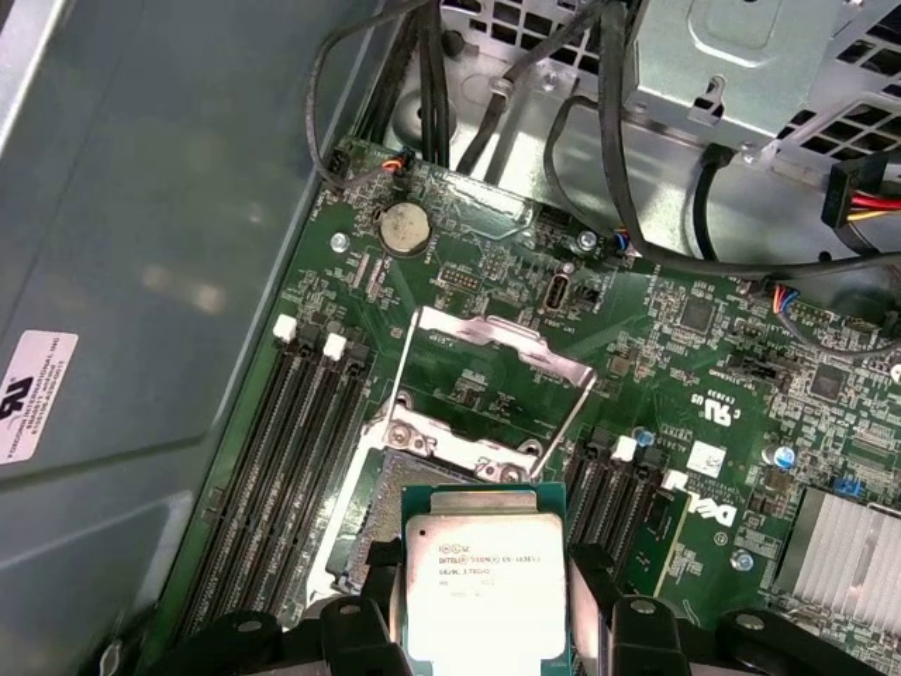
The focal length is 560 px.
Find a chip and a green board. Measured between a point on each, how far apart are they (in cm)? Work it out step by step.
Chip: at (827, 383), depth ~ 22.0 cm
Green board: at (658, 334), depth ~ 22.4 cm
Gap in the image plane ~ 7.0 cm
Depth gap = 22.4 - 22.0 = 0.4 cm
Total distance = sqrt(gap in the image plane**2 + depth gap**2) = sqrt(7.0**2 + 0.4**2) = 7.0 cm
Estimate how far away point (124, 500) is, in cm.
17.5
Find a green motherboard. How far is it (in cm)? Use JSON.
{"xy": [742, 418], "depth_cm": 22.1}
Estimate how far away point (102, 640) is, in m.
0.202
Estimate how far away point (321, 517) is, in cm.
22.1
